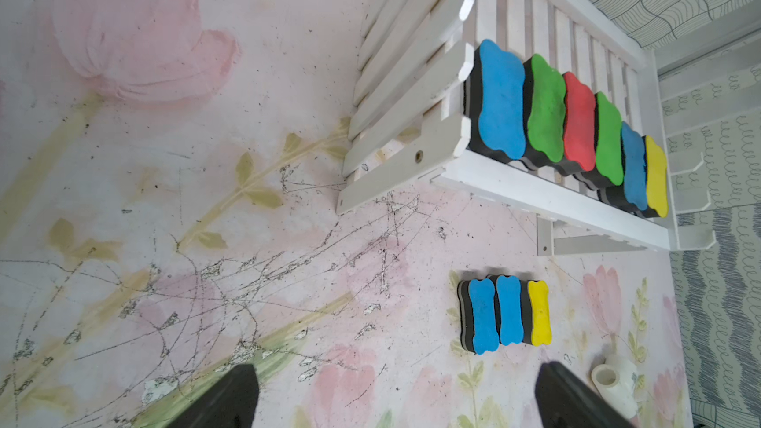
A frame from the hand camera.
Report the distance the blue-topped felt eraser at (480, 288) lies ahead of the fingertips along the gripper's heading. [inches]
The blue-topped felt eraser at (480, 288) is 7.5 inches ahead.
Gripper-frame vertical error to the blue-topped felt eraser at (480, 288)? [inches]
The TCP, moving up or down in gripper coordinates to center on the blue-topped felt eraser at (480, 288), needs to go 5.0 inches down.
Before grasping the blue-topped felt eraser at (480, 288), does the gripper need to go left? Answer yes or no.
no
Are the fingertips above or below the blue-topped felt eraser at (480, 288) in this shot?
The fingertips appear below the blue-topped felt eraser at (480, 288) in the shot.
